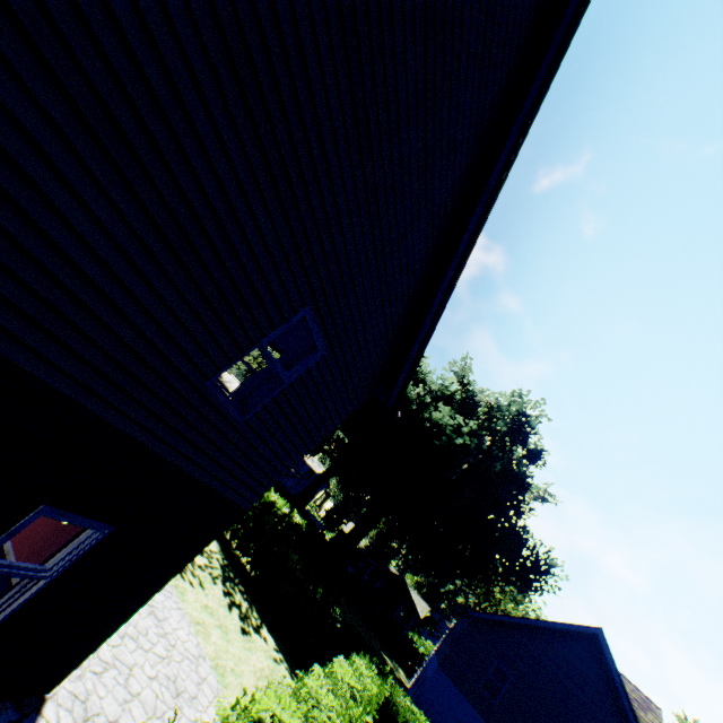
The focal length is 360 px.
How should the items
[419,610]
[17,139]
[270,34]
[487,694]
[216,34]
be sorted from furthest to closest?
1. [419,610]
2. [487,694]
3. [270,34]
4. [216,34]
5. [17,139]

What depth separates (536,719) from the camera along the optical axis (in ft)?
61.6

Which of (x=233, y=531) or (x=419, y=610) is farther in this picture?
(x=419, y=610)

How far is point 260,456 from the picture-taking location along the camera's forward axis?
19.2ft

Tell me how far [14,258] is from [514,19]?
6.10 m

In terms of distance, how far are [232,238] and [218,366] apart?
4.96 ft

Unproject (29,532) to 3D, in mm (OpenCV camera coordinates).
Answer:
(-6048, 3122, 6594)

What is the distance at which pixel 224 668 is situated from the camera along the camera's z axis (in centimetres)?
959

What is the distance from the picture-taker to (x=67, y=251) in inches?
106

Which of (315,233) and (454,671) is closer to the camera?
(315,233)

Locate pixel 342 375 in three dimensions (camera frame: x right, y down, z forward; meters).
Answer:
(-0.32, 0.25, 6.29)

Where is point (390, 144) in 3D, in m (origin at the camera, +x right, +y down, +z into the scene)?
(0.34, -2.59, 4.30)

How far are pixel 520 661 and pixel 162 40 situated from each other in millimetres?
27856

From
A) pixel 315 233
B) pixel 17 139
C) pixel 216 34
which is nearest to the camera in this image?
pixel 17 139

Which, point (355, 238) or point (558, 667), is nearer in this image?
point (355, 238)

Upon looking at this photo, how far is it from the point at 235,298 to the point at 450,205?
152 inches

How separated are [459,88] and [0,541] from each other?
23.5 feet

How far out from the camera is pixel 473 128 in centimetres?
523

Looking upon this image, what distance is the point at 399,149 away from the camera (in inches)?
175

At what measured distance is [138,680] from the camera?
22.5ft

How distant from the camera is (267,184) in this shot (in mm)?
3500

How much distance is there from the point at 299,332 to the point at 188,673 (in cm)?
814

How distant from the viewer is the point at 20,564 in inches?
247
